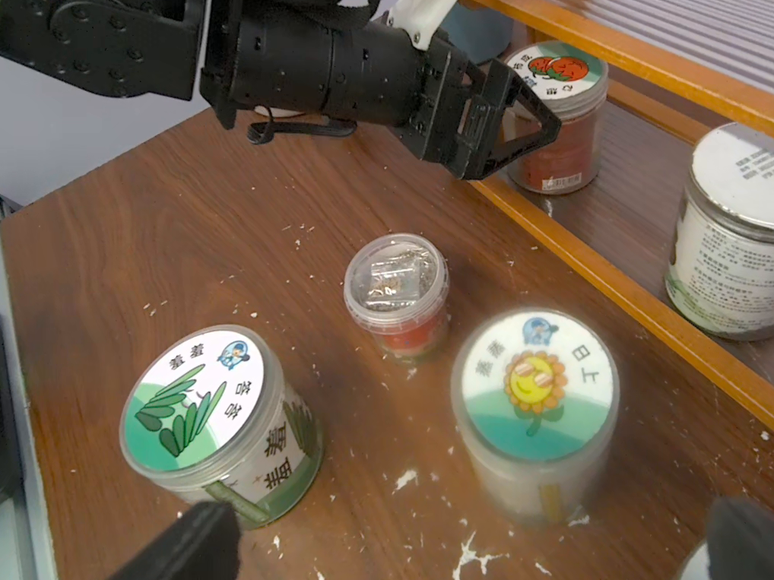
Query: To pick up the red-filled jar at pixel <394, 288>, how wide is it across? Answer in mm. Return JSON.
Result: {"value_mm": 69}
